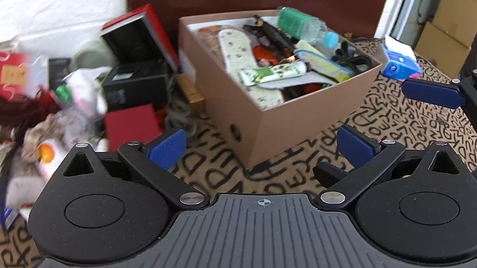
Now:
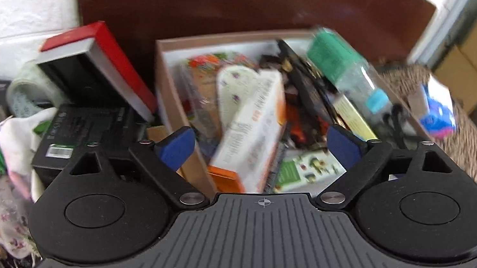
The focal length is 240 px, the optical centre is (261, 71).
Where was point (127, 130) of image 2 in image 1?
[166, 65]
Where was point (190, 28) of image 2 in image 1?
[197, 13]
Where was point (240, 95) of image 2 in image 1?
[233, 43]
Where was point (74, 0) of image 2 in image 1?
out of view
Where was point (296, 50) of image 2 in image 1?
[269, 22]
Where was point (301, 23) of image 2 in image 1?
[269, 5]
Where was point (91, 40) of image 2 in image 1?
[144, 12]
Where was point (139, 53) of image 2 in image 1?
[166, 32]
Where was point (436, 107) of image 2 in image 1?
[396, 57]
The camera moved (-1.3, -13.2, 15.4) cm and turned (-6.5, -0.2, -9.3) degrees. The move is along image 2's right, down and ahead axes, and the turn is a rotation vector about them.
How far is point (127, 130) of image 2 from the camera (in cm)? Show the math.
In image 1: (166, 65)
Lens distortion: too large to triangulate
Depth by eye ≈ 20.4 cm
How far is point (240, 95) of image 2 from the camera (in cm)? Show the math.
In image 1: (233, 43)
Lens distortion: small
Without the rotation = (233, 43) rotated by (6.5, 0.2, 9.3) degrees = (240, 11)
Disparity in y = 11 - 95 = -84 px
Pixels from centre = 11 - 71 = -60 px
Depth = (focal length × move down - pixels from centre × move ahead) / disparity = (240 × (-13.2) - (-60) × 15.4) / (-84) = (-3168 - (-924)) / (-84) = -2244 / (-84) = 26.7 cm
